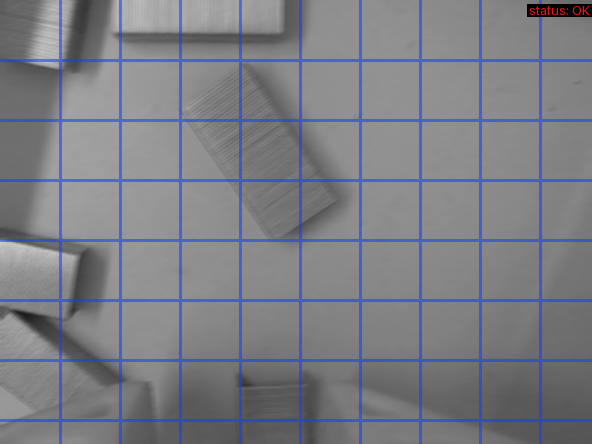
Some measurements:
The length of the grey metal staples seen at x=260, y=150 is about 3 cm.
